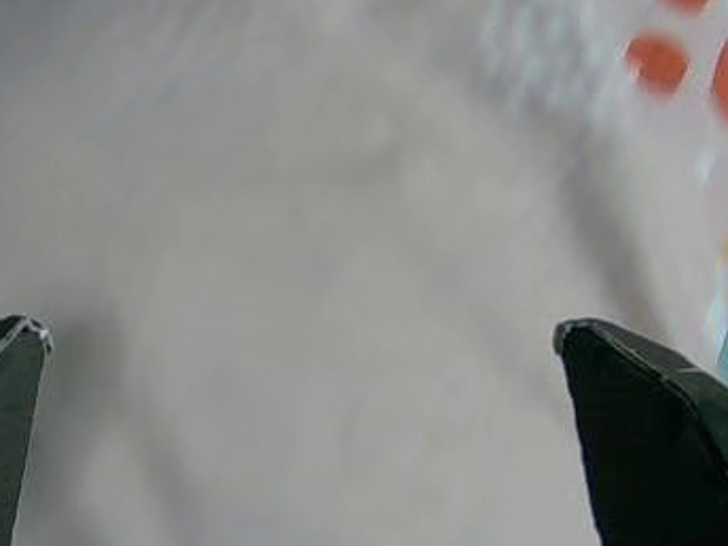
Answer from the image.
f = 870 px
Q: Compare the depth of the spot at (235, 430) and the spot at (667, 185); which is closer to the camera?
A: spot at (235, 430)
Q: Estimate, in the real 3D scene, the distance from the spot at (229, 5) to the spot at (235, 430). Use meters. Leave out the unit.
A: 0.157
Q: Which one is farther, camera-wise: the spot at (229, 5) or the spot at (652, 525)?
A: spot at (229, 5)
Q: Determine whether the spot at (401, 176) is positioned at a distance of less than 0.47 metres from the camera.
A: yep
